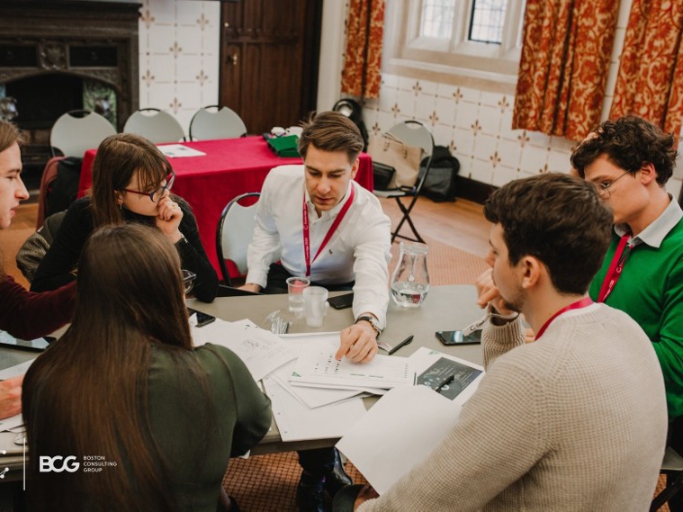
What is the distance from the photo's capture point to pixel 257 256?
2473 millimetres

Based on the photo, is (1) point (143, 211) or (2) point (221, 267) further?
(2) point (221, 267)

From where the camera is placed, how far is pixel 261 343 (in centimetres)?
169

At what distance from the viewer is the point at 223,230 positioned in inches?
98.3

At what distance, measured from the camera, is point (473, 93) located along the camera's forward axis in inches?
221

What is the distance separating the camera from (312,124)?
92.1 inches

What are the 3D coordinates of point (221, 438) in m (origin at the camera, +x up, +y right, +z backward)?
(-0.33, -0.22, -1.15)

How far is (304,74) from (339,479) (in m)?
5.42

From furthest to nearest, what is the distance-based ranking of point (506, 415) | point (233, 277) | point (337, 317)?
point (233, 277) > point (337, 317) > point (506, 415)

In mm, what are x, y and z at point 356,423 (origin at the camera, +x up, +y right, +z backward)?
(-372, 34, -1420)

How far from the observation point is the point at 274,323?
1.82 meters

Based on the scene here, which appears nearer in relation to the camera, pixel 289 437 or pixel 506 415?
pixel 506 415

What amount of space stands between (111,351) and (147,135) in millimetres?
3715

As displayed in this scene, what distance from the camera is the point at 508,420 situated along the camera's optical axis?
101 cm

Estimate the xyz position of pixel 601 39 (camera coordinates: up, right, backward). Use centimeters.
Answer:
(154, 185, -457)

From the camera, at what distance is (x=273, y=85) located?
660 cm

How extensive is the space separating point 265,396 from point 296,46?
5890mm

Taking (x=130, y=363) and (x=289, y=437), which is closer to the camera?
(x=130, y=363)

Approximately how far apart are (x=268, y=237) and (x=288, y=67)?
4.54 meters

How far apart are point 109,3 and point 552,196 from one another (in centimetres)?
495

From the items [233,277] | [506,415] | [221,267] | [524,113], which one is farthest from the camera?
[524,113]

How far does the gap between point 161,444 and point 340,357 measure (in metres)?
0.64

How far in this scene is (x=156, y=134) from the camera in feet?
14.8
